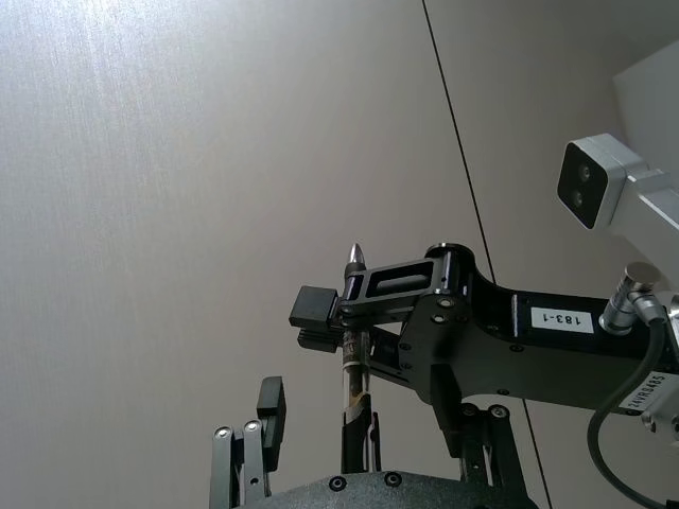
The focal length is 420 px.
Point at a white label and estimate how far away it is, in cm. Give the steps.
Location: (556, 317)
Opposite edges: (532, 317), (592, 323)
Size in the image = √((592 − 532)² + (323 − 317)²) = 60 px
True size ≈ 2.3 cm
Distance = focal length × true size / size in the image = 420 × 2.3 / 60 = 16.1 cm
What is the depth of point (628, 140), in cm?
68.3
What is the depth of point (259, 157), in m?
0.41
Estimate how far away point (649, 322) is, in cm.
14.2
